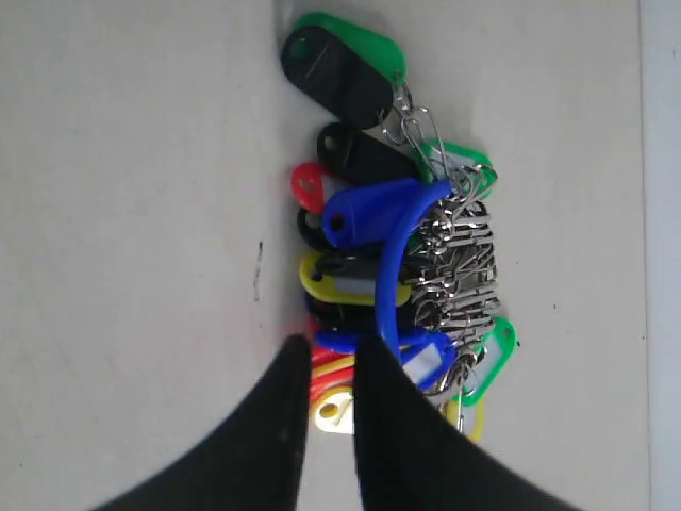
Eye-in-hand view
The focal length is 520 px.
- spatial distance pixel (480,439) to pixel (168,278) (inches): 7
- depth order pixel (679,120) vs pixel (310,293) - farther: pixel (679,120)
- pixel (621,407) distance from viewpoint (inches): 12
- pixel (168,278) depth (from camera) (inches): 7
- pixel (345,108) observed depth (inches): 8
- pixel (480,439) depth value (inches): 10
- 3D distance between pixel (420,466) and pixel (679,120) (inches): 11
